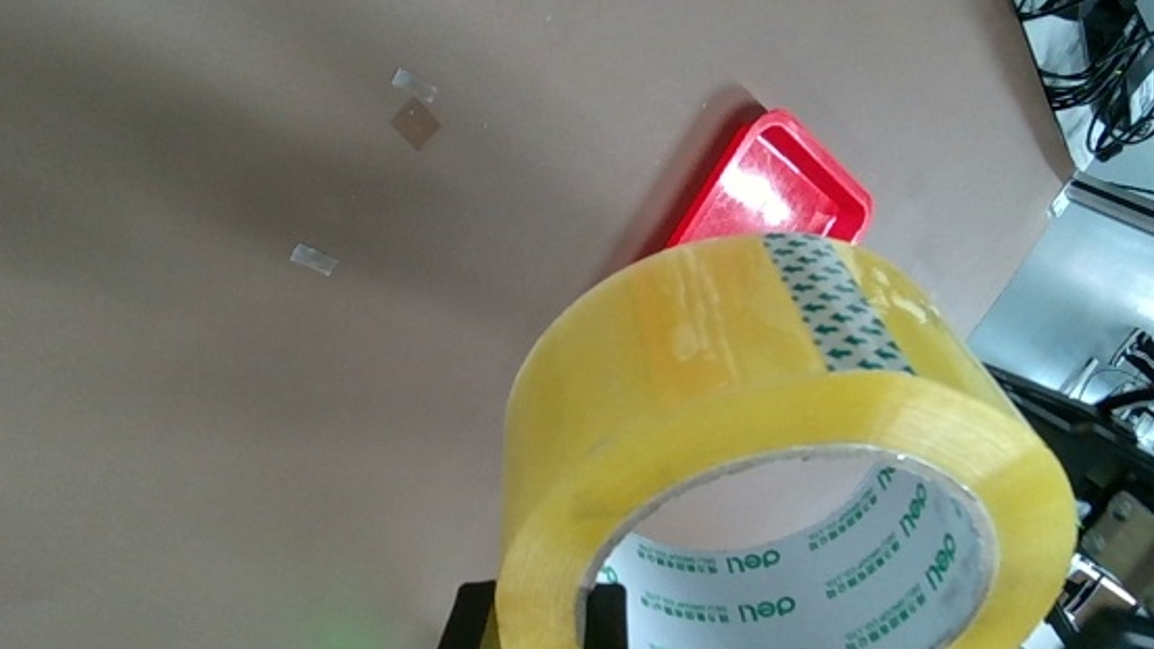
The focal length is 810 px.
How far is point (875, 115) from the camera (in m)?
0.84
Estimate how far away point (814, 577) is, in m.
0.19
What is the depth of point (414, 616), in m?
0.81
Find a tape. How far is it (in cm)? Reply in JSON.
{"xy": [760, 439], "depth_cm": 12.5}
